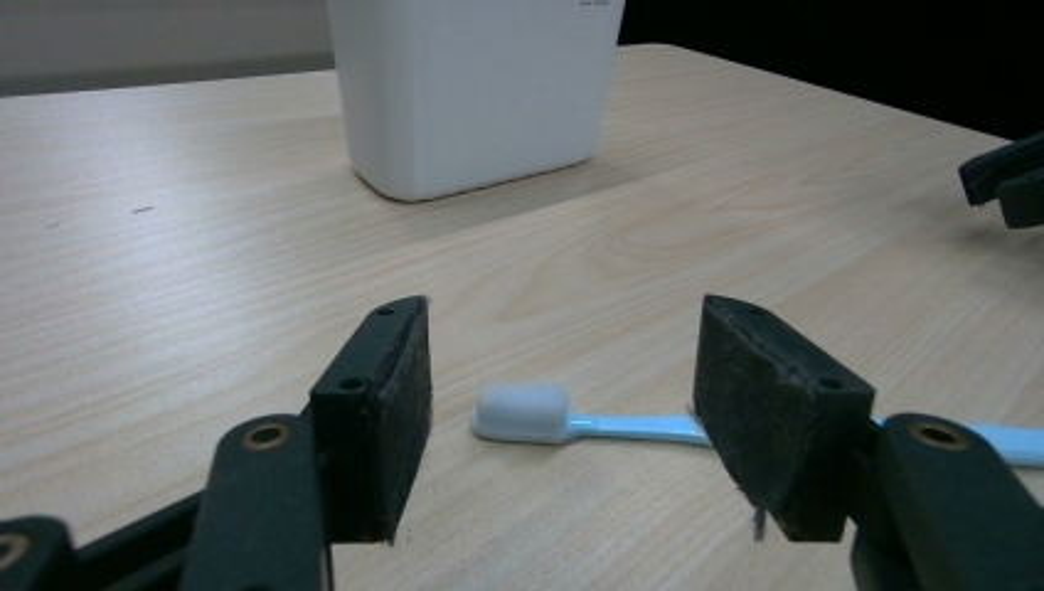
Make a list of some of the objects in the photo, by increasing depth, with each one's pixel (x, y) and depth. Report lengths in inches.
1. blue toothbrush: [535, 412]; 6.0 in
2. white plastic container: [439, 97]; 9.4 in

